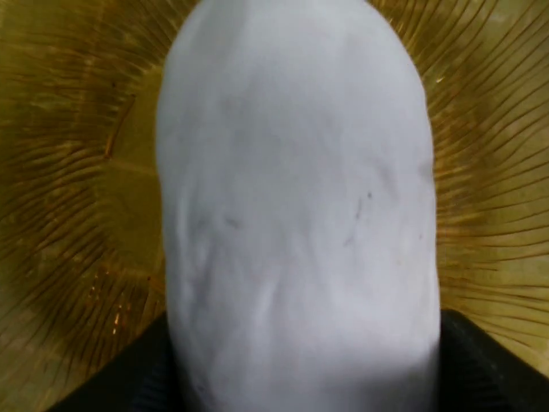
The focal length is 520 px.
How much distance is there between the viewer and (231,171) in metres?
0.090

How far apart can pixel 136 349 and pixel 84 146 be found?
13.4 cm

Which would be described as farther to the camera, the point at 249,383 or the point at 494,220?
the point at 494,220

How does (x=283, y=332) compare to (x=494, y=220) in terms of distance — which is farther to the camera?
(x=494, y=220)

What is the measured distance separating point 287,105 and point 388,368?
50 mm

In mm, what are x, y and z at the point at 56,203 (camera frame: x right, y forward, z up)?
(-86, 210, 1)

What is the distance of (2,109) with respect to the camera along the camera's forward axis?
20.6 centimetres

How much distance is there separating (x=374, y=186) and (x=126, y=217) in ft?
0.450

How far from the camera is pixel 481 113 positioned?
18.2cm

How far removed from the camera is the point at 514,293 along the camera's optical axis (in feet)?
0.525

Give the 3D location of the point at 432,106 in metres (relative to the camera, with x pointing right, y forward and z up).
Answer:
(0.058, 0.191, 0.037)

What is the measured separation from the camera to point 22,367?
191mm

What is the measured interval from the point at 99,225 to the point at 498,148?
152mm

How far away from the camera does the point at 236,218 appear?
3.52 inches

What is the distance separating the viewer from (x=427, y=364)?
0.324ft

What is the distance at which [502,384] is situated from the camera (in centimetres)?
8.1

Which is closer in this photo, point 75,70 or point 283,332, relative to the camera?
point 283,332

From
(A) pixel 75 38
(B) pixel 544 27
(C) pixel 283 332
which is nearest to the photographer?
(C) pixel 283 332

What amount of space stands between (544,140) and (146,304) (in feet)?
0.500

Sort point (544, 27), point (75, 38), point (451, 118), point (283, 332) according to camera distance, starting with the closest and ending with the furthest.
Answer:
point (283, 332) < point (544, 27) < point (451, 118) < point (75, 38)

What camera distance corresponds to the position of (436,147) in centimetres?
18.8

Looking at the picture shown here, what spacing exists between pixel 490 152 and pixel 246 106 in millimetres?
119

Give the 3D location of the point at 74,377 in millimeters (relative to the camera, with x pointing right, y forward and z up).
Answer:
(-74, 194, -63)
